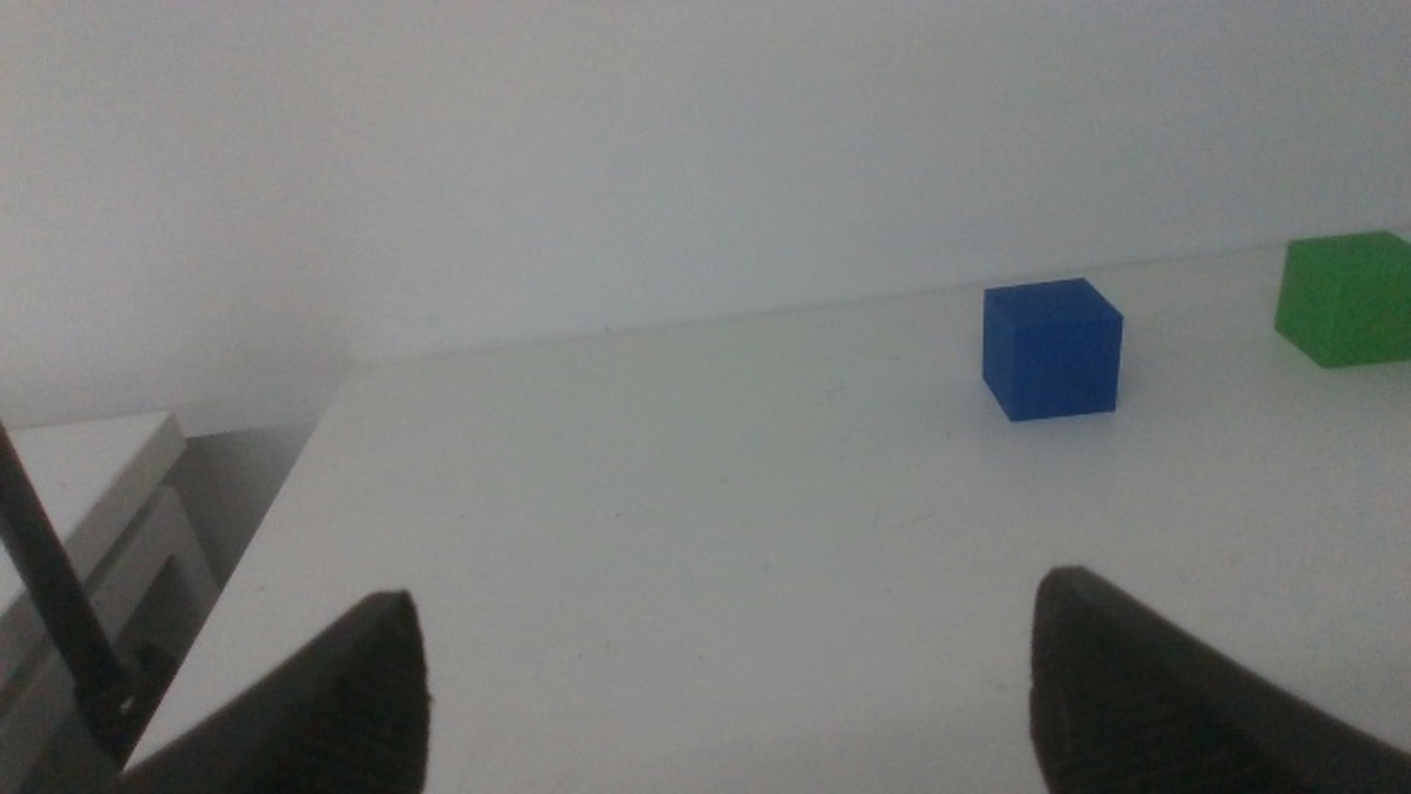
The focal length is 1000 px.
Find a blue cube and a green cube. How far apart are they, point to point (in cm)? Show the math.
Blue cube: pixel (1050, 320), depth ≈ 47.4 cm
Green cube: pixel (1345, 296), depth ≈ 48.8 cm
Gap in the image plane ≈ 14.9 cm
Depth gap = 48.8 - 47.4 = 1.4 cm
Distance = √(gap in the image plane² + depth gap²) = √(14.9² + 1.4²) = 15.0 cm
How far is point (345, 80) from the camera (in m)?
0.583
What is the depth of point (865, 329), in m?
0.620
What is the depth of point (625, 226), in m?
0.630
